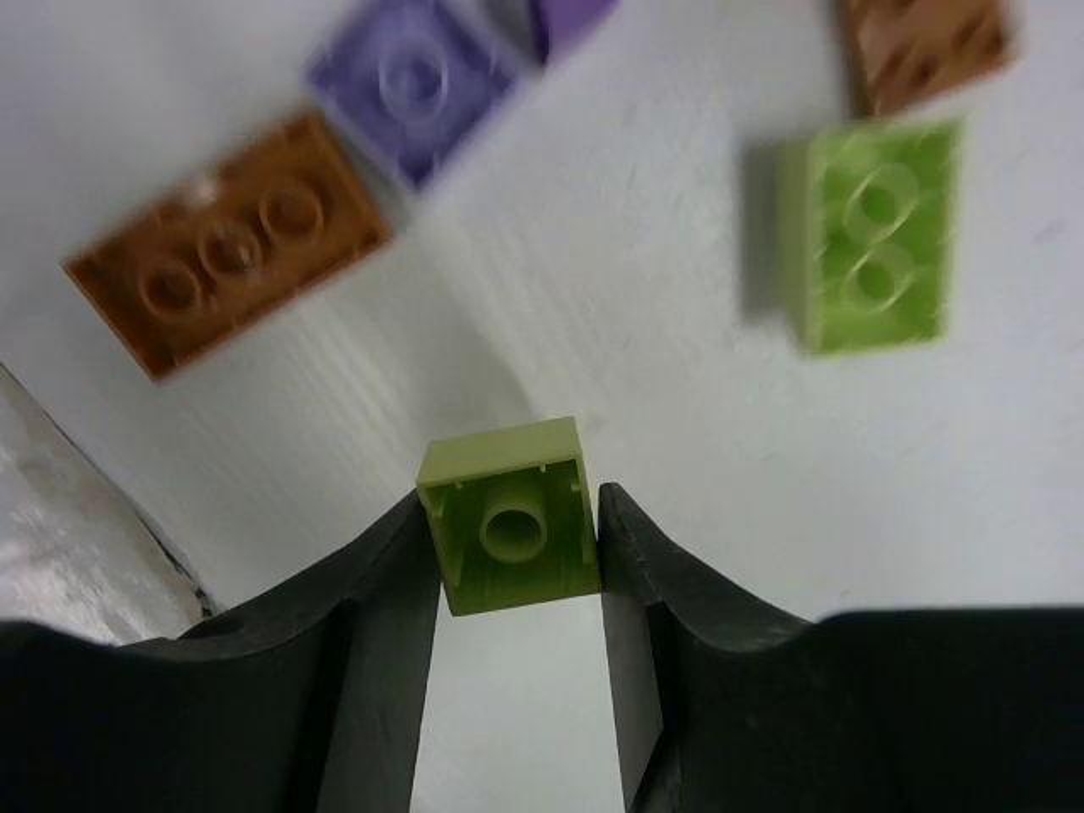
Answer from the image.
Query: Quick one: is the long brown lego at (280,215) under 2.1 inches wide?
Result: yep
